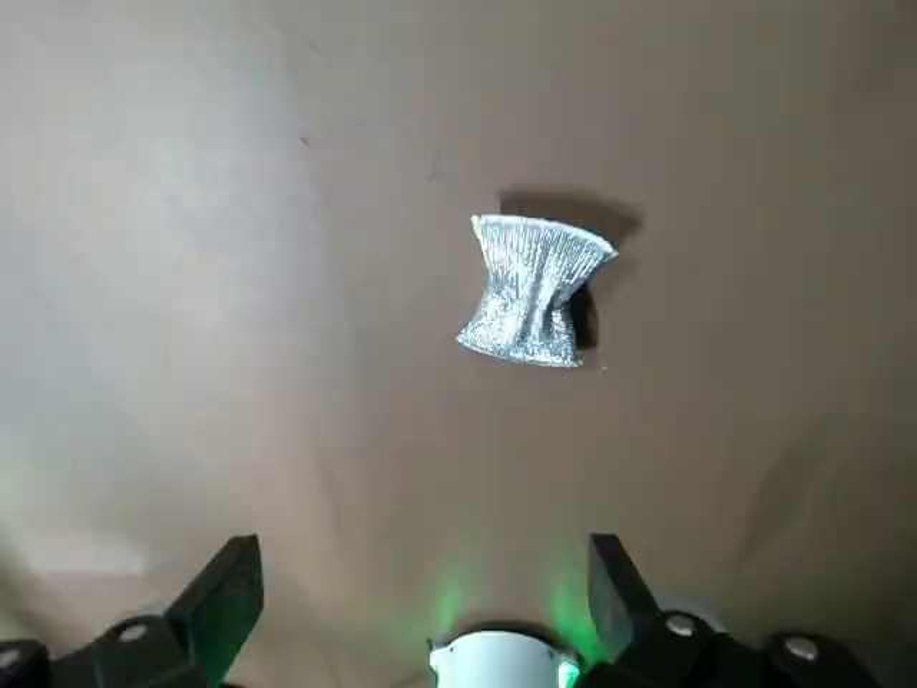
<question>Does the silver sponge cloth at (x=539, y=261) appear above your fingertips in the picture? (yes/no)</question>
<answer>yes</answer>
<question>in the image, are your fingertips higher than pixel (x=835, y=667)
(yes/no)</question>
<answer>yes</answer>
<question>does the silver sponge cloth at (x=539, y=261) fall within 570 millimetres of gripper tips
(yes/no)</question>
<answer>yes</answer>
